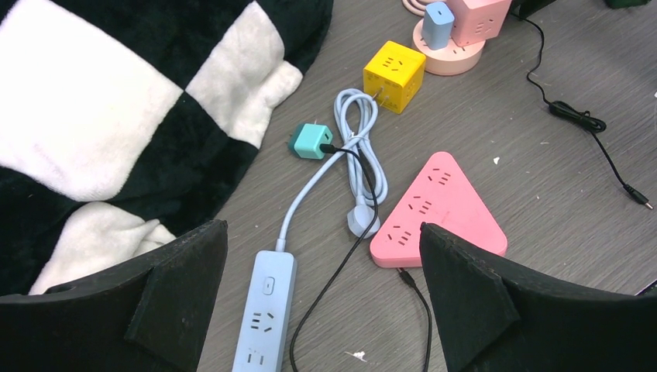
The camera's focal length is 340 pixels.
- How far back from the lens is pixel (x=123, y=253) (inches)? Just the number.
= 13.9
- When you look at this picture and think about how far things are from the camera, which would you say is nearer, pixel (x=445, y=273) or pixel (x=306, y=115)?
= pixel (x=445, y=273)
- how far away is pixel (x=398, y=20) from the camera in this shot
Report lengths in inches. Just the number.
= 21.1
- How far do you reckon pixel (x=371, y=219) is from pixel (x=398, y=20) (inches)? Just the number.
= 14.0
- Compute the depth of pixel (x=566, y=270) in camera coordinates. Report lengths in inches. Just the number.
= 13.7
